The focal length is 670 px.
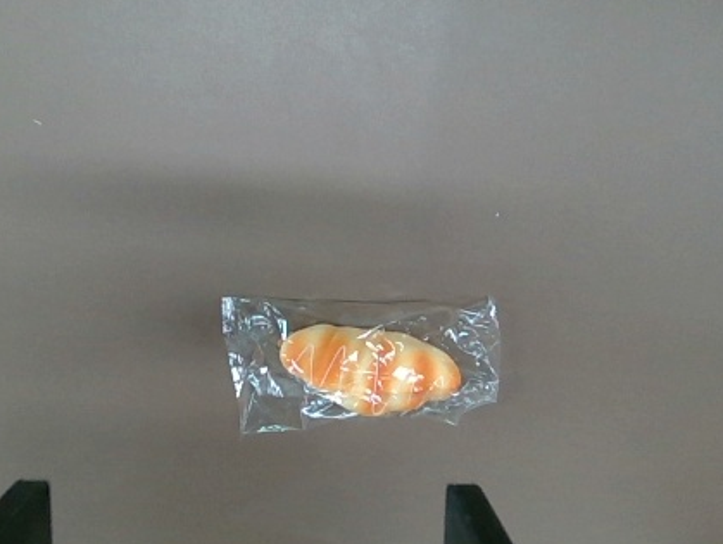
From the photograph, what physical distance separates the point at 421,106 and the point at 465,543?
0.373 m

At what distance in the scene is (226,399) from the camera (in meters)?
0.504

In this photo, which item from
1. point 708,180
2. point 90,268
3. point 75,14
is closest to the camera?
point 75,14

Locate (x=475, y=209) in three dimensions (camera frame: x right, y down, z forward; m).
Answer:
(0.080, -0.045, 0.488)

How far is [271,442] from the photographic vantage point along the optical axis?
518 millimetres

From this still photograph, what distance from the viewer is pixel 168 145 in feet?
1.479

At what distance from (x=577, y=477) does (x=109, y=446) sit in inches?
14.52

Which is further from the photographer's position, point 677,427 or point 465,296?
point 677,427

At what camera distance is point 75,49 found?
16.80 inches

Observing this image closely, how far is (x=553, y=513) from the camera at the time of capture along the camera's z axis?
1.847 feet

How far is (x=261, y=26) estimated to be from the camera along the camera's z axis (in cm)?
43.8

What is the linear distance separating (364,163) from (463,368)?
0.167 meters

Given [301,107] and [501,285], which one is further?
[501,285]

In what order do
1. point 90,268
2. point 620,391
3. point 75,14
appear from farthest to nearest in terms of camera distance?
point 620,391 → point 90,268 → point 75,14

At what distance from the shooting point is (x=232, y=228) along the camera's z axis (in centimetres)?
47.2

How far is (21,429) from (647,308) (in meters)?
0.483

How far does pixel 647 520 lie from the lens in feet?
1.885

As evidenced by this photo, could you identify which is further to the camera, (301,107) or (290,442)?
(290,442)

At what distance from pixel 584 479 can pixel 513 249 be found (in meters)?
0.201

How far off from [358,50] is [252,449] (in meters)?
0.307

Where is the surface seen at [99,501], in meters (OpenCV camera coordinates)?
(-0.208, 0.182, 0.516)

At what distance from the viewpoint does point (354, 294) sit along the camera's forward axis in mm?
493

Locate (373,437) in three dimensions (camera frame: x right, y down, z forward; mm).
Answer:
(8, 128, 527)
